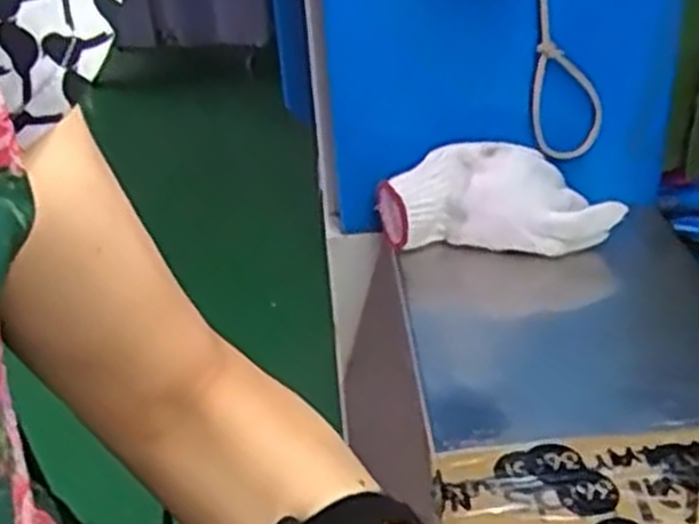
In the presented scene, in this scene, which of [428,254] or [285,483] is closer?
[285,483]

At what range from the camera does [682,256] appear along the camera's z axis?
2.312 feet

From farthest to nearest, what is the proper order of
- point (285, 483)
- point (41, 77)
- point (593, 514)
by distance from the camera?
point (593, 514)
point (285, 483)
point (41, 77)

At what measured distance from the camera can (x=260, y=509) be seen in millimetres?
371

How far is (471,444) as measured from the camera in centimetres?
52.8

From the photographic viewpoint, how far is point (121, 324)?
1.126 ft

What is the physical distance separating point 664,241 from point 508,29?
0.702ft

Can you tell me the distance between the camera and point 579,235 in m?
0.689

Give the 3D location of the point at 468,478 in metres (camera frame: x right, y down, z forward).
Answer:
(0.068, 0.124, 0.510)

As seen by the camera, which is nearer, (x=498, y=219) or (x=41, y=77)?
(x=41, y=77)

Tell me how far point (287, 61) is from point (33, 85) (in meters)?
0.581

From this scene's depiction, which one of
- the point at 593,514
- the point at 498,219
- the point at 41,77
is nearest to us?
the point at 41,77

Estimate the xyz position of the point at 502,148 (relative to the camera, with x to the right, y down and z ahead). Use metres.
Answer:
(0.122, -0.091, 0.707)

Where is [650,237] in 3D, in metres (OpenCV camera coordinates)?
(0.246, -0.020, 0.720)

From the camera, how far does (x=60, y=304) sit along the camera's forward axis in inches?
13.17

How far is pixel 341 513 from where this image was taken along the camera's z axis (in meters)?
0.362

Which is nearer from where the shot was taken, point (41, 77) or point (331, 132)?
point (41, 77)

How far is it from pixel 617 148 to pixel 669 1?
5.16 inches

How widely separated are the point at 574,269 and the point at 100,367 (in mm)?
444

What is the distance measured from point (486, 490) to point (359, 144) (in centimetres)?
34.4

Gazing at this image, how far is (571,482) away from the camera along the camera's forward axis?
49.9 cm

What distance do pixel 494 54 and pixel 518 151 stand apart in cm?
8.0

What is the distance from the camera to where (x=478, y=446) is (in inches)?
20.73
